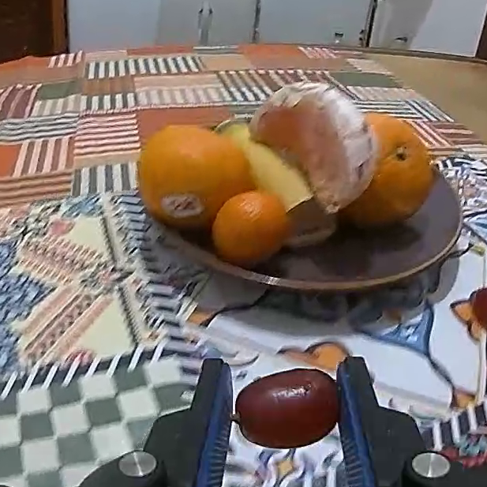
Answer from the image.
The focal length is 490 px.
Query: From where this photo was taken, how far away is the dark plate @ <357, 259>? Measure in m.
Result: 0.260 m
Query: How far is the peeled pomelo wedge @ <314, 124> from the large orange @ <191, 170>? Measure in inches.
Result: 2.6 in
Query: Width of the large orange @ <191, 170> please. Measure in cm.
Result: 5.6 cm
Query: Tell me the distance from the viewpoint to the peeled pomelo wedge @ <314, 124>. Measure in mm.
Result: 242 mm
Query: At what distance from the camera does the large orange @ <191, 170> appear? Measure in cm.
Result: 23.1 cm
